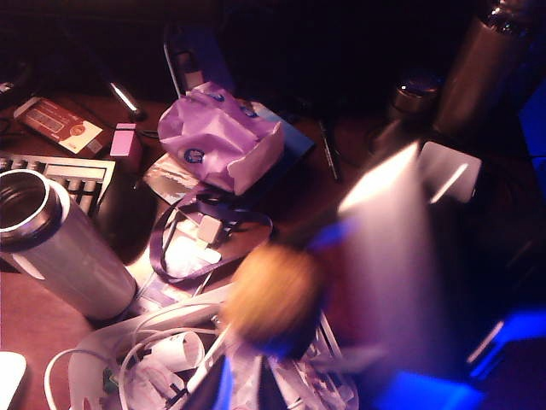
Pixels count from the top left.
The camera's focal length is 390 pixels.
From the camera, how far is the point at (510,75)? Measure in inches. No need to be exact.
Looks like 19 in.
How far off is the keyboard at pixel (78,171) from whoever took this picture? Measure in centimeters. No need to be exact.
49 cm from the camera.
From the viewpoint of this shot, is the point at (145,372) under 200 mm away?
No
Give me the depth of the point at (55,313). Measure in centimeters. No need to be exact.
Roughly 43 cm from the viewpoint.
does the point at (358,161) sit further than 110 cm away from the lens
No
